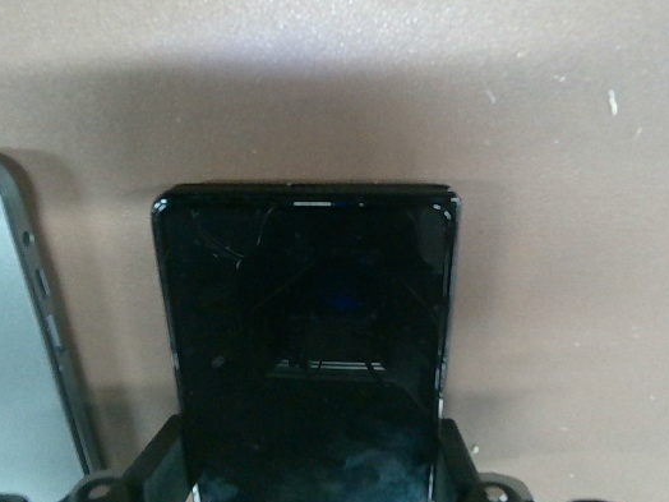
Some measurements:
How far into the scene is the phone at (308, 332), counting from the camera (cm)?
Roughly 11.7 centimeters.
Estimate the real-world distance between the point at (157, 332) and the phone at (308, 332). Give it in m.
Roughly 0.046 meters.
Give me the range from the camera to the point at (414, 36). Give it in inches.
Roughly 4.3 inches.
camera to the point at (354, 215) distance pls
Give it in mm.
Roughly 108 millimeters.
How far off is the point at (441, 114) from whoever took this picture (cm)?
Roughly 11.6 centimeters.
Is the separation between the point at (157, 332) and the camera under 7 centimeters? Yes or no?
No.
